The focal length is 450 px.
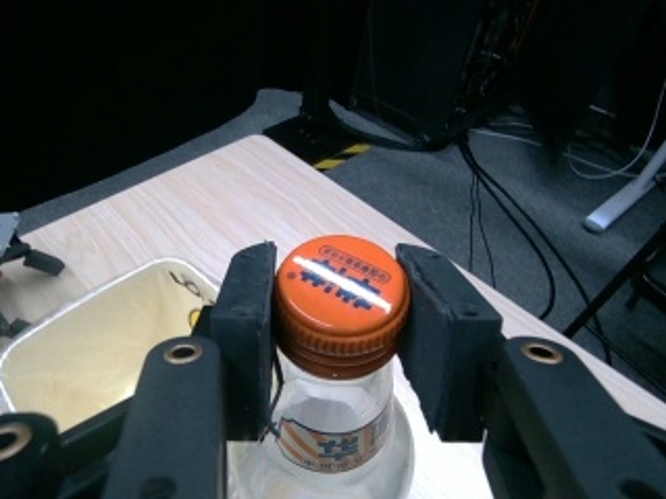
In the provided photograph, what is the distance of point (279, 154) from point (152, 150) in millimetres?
904

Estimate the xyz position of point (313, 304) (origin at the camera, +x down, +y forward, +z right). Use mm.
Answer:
(10, 85, -4)

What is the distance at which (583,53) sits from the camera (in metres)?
1.627

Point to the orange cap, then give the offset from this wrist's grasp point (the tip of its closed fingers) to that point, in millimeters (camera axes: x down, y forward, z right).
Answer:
(340, 290), offset (1, -24, 2)

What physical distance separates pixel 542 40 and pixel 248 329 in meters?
2.233

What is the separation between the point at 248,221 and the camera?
619 millimetres

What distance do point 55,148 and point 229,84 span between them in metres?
0.639

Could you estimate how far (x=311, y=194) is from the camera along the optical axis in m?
0.671

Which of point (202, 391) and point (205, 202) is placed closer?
point (202, 391)

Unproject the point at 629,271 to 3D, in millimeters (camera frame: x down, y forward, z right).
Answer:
(46, 996, 619)

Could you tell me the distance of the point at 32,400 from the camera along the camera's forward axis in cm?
30.4

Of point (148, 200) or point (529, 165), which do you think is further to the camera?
point (529, 165)

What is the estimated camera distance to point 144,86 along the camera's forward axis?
1298 mm

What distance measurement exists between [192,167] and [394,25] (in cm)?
130.0

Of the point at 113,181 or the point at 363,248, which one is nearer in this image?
the point at 363,248

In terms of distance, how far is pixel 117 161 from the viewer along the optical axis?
1.367 m

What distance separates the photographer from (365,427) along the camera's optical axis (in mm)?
97

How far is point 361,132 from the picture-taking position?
1880 millimetres
